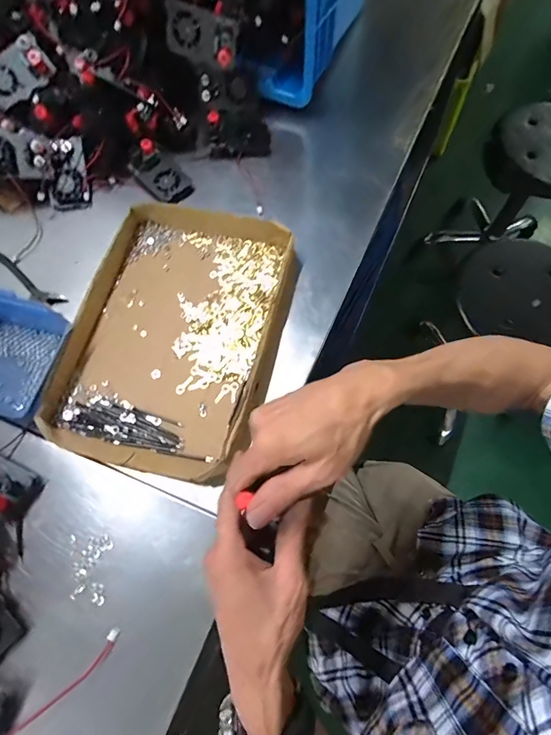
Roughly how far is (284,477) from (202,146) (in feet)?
1.82

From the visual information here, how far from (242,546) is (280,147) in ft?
1.96

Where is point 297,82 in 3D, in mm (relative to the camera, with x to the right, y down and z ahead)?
(35, -429, 621)

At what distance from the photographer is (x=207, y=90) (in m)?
0.64

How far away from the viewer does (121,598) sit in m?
0.37

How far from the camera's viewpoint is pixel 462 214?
1.41 m

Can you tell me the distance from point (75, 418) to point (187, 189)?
354 mm

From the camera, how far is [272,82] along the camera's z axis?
626 millimetres

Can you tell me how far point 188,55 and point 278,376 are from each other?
46.5cm

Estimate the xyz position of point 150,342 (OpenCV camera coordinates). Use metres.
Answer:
(-0.154, -0.028, 0.485)

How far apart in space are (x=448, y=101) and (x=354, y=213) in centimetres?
125.2

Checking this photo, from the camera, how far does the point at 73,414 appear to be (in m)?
0.45

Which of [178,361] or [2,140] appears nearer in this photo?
[178,361]

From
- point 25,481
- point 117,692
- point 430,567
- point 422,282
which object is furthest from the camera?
point 422,282

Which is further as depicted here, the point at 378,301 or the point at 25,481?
the point at 378,301

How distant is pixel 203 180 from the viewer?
58.9cm

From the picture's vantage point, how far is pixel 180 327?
1.605 feet

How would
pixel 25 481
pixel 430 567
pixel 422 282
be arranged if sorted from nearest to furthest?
pixel 25 481 < pixel 430 567 < pixel 422 282

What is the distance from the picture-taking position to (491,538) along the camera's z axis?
458mm

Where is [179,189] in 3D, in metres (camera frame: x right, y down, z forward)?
(-0.134, -0.248, 0.575)

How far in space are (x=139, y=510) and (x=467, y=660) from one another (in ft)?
1.09

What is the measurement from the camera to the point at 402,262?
1.52 metres

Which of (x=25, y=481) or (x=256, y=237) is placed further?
(x=256, y=237)
